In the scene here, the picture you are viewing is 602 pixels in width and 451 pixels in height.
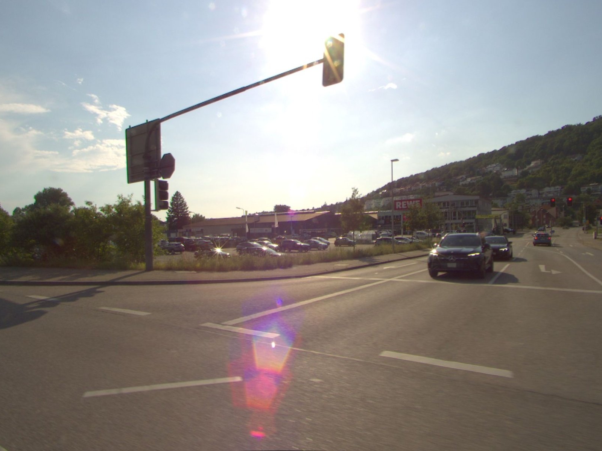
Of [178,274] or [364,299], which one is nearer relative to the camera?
[364,299]

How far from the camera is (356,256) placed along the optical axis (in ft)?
83.4

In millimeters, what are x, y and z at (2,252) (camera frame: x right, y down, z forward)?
(-14938, 1292, 17752)

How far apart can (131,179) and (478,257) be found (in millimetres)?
13734

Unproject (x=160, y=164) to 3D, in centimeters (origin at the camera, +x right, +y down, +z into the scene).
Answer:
(-538, -224, 1393)

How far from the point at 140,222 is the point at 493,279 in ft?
46.2

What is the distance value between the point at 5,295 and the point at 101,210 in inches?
315

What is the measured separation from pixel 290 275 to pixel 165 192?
18.7 feet

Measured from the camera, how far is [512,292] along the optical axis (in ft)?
33.8

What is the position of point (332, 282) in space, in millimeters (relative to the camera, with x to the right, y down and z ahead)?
(1065, 1880, 12703)

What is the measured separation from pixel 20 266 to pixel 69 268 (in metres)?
2.39

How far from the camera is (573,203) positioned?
188ft

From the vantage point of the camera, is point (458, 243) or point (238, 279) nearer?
point (238, 279)

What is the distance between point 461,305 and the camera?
824 centimetres

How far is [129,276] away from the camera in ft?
39.6

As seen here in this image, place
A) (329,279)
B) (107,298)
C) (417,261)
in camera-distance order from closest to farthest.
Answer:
(107,298)
(329,279)
(417,261)

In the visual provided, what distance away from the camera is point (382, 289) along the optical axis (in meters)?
10.8

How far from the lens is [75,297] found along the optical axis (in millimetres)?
8596

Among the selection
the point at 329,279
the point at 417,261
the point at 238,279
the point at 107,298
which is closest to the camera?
the point at 107,298

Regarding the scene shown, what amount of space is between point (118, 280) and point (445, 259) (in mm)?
11164

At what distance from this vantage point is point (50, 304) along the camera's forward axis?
7660mm

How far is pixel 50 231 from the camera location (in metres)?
15.0

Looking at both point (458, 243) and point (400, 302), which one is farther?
point (458, 243)
